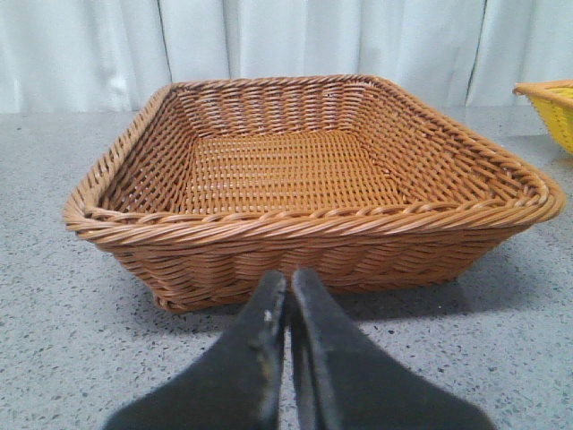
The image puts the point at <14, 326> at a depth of 22.9 cm.
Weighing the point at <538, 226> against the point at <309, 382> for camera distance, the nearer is the point at <309, 382>.
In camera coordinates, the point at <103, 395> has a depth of 19.1 cm.
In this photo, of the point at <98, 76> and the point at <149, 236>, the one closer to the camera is the point at <149, 236>.
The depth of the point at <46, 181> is 40.5 cm.
